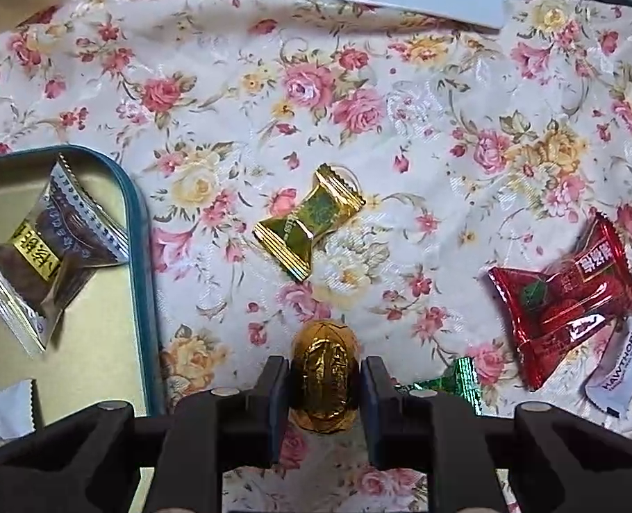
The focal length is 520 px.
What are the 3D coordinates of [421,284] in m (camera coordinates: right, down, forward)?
(0.053, 0.014, 0.258)

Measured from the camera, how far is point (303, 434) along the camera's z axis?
244 mm

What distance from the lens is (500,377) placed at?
0.819 feet

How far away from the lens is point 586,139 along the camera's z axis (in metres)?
0.269

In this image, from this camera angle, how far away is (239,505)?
0.776 feet

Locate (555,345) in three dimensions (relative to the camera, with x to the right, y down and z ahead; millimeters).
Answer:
(118, 44, 235)

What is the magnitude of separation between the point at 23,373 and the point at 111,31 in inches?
7.52

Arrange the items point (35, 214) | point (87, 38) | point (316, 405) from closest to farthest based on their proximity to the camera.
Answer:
point (316, 405) < point (35, 214) < point (87, 38)

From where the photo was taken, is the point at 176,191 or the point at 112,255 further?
the point at 176,191

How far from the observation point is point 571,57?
0.898 ft

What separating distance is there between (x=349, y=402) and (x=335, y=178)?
0.135 m

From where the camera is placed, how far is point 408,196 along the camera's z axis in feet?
0.867

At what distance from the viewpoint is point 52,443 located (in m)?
0.080

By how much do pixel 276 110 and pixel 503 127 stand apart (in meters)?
0.128

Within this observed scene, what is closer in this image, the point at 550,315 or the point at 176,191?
the point at 550,315

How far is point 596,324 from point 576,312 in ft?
0.046

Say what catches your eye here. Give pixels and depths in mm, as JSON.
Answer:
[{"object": "gold-and-green twist candy", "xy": [310, 230], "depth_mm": 243}, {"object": "floral tablecloth", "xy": [394, 130], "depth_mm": 271}, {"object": "oval gold-foil chocolate", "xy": [324, 376], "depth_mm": 142}]

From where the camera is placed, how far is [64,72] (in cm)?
26.3
